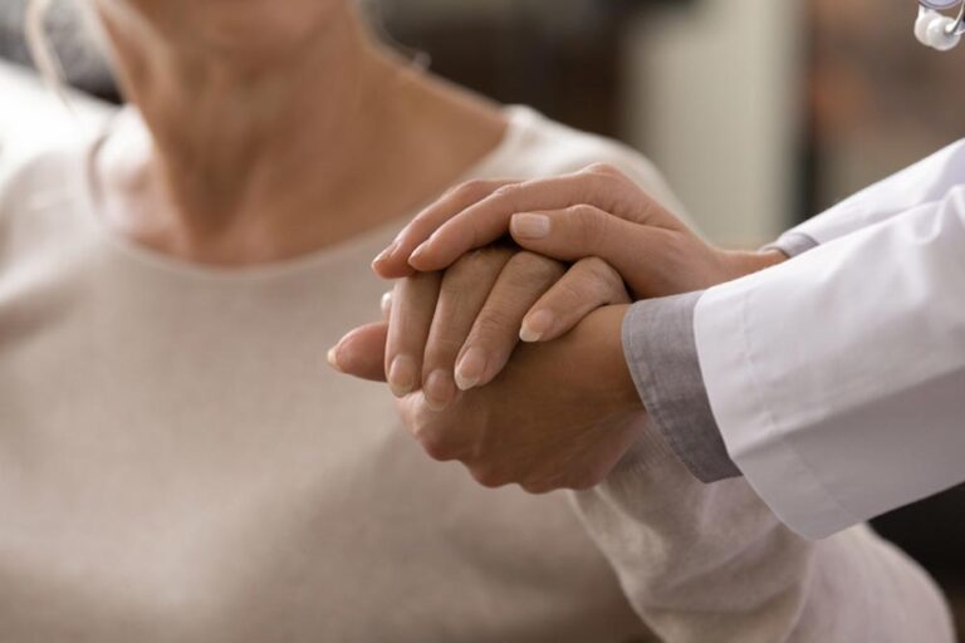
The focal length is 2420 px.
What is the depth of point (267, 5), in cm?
143.8
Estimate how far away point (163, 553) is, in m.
1.391
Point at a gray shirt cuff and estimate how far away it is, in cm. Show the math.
Pixel: (676, 383)
Edges: (646, 300), (709, 481)
Span in the image = √((709 - 646)² + (481 - 300)²) = 192 px
Physical span ≈ 8.5 cm
Distance from the camera = focal length × physical span / span in the image = 2420 × 8.5 / 192 = 107.1 cm
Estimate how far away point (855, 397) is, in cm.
103.0
